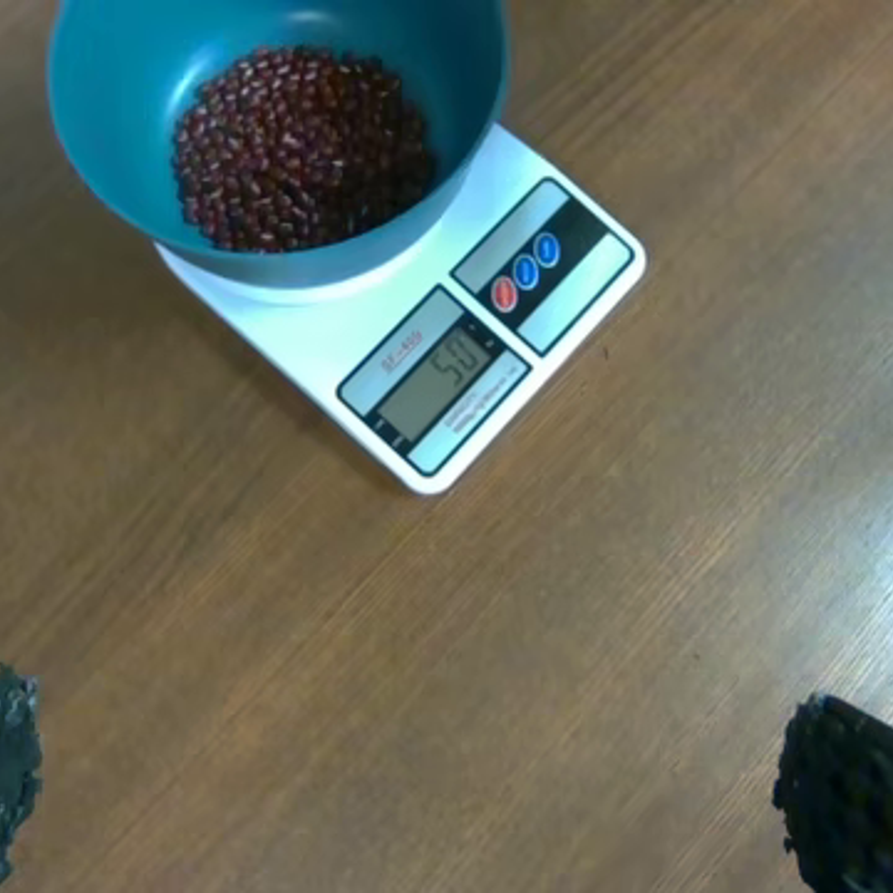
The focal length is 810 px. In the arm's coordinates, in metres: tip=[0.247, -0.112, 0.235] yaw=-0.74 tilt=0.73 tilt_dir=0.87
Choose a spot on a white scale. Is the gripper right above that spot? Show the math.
White scale: at (417, 346)
Spot straight below the gripper: (442, 692)
Gap right in the picture ≈ -0.011 m
Gap up in the picture ≈ 0.144 m
Picture right, in the arm's axes = (cos(yaw), sin(yaw)) = (cos(-0.74), sin(-0.74)) = (0.738, -0.674)
Picture up, in the arm's axes = (-sin(yaw), cos(yaw)) = (0.674, 0.738)
Move = gap right * picture right + gap up * picture up = -0.011 * (0.738, -0.674) + 0.144 * (0.674, 0.738) = (0.089, 0.114) m
Goal = tip + move = (0.247, -0.112) + (0.089, 0.114) = (0.336, 0.002) m
Distance to move = sqrt(0.089^2 + 0.114^2) = 0.145 m
Lined up (within 0.02 m)? 0.145 >= 0.02, so no
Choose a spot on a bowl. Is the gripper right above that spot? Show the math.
Bowl: at (137, 50)
Spot straight below the gripper: (442, 692)
Gap right in the picture ≈ -0.125 m
Gap up in the picture ≈ 0.254 m
Picture right, in the arm's axes = (cos(yaw), sin(yaw)) = (cos(-0.74), sin(-0.74)) = (0.738, -0.674)
Picture up, in the arm's axes = (-sin(yaw), cos(yaw)) = (0.674, 0.738)
Move = gap right * picture right + gap up * picture up = -0.125 * (0.738, -0.674) + 0.254 * (0.674, 0.738) = (0.079, 0.272) m
Goal = tip + move = (0.247, -0.112) + (0.079, 0.272) = (0.326, 0.160) m
Distance to move = sqrt(0.079^2 + 0.272^2) = 0.283 m
Lined up (within 0.02 m)? 0.283 >= 0.02, so no
